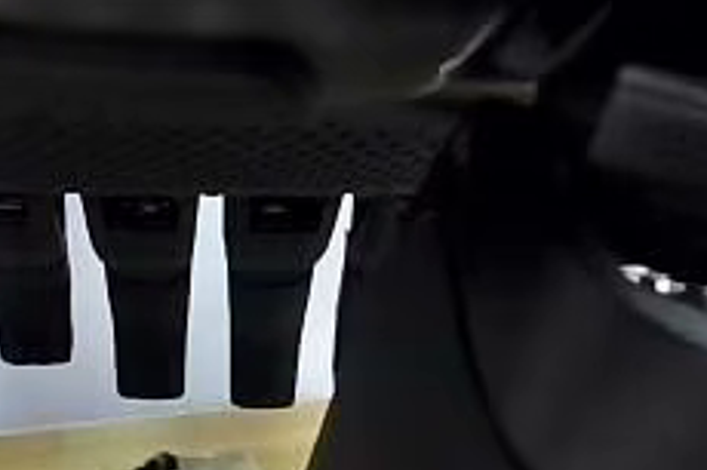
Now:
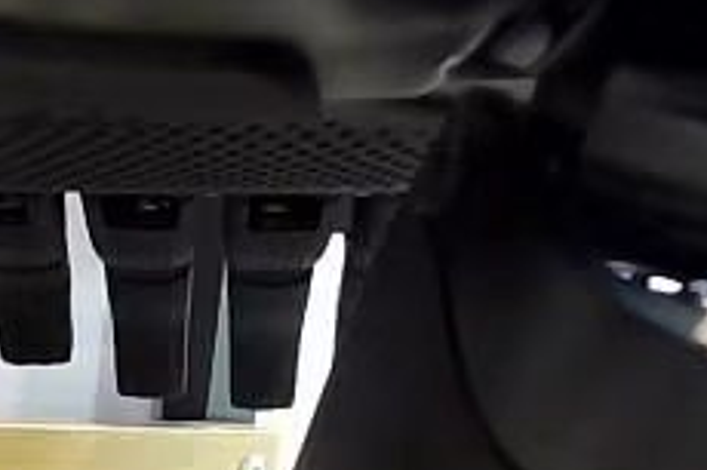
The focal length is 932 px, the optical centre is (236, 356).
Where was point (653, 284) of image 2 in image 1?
on the gripper
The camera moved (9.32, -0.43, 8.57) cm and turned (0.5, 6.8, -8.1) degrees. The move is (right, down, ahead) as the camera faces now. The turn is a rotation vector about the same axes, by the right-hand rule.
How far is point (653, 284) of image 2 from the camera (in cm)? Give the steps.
Match in image 1: it moves with the camera, so can't triangulate
Estimated depth ≈ 5.2 cm
